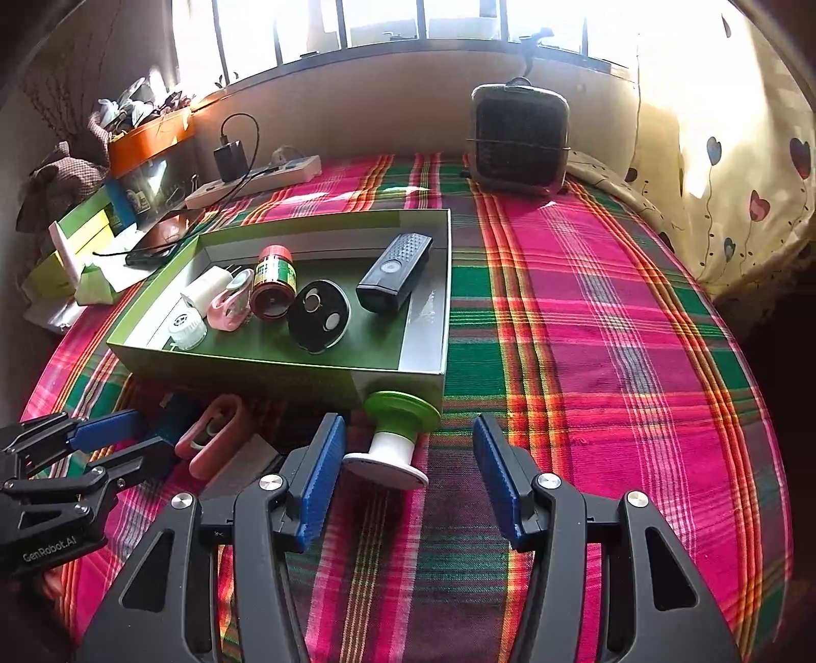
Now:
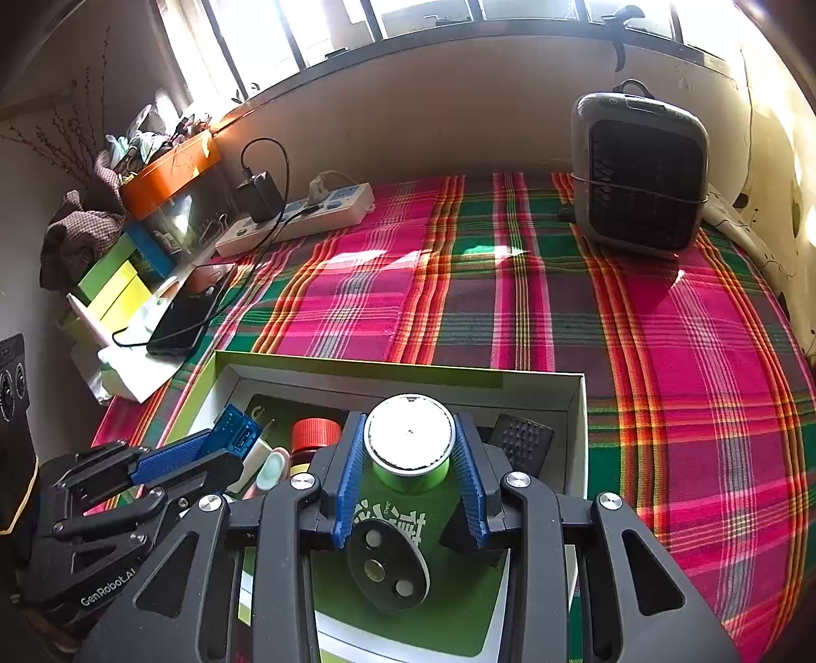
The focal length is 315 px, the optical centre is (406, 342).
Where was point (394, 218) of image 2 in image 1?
[336, 177]
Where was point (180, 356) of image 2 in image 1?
[154, 265]
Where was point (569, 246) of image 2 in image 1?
[463, 187]
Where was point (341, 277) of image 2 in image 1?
[294, 206]
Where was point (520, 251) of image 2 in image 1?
[426, 189]
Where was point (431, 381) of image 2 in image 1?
[352, 227]
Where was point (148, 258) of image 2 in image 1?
[119, 213]
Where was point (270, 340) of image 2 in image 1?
hidden
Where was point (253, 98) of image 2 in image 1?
[232, 85]
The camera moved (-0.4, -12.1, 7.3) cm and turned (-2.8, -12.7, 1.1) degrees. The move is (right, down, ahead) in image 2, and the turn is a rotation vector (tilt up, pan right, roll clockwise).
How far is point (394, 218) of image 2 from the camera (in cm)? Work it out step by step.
Same point in image 1: (336, 177)
Lens distortion: too large to triangulate
Estimated depth ≈ 33.6 cm
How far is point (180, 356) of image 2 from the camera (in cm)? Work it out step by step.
Same point in image 1: (154, 265)
Lens distortion: too large to triangulate
Estimated depth ≈ 27.5 cm
